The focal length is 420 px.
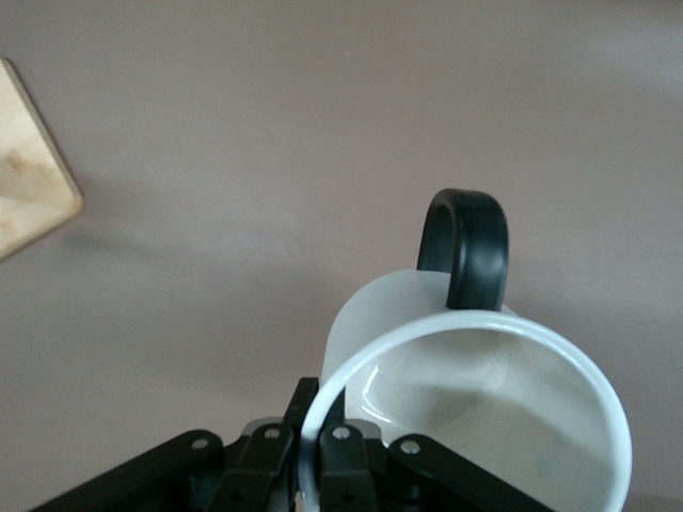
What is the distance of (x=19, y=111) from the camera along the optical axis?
0.348m

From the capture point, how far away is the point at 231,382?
0.342m

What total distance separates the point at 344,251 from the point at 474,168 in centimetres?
12.5

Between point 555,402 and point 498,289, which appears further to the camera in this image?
point 555,402

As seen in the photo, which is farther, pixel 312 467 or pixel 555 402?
pixel 555 402

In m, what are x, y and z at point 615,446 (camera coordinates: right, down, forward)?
(0.079, 0.054, 0.119)

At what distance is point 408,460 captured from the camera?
0.105 m

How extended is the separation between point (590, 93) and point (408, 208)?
17.3 centimetres

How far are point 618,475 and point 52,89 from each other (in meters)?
0.463

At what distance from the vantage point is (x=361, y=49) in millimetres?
342

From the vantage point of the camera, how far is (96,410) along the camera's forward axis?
13.72 inches

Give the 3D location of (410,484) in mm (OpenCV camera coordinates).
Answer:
(16, 56, 103)

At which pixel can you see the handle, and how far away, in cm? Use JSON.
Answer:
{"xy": [464, 249], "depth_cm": 11.3}

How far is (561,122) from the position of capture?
12.98 inches

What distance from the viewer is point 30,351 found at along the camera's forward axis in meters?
0.354

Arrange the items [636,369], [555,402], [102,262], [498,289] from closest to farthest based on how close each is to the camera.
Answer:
[498,289]
[555,402]
[636,369]
[102,262]

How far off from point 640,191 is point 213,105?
35.4 centimetres

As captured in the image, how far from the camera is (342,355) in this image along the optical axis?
12.0 cm
